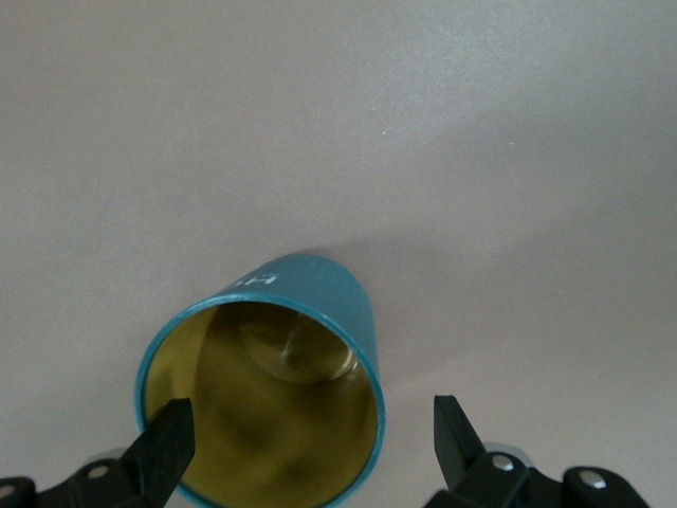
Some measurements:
To get my fingers lined up with the cup located at [266, 393], which way and how far do I move sideways?
Left by 2.6 cm.
From the tips of the fingers, how far forward along the approach axis is the cup located at [266, 393]?
About 3.9 cm.
